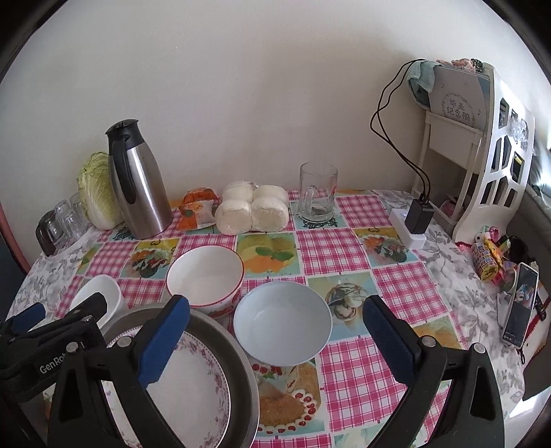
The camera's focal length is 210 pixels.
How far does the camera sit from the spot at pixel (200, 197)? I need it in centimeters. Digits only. 50.2
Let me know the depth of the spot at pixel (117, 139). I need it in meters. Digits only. 0.304
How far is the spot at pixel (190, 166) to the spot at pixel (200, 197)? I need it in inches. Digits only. 5.0
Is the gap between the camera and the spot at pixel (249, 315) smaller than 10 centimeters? No.
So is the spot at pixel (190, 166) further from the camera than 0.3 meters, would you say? Yes.
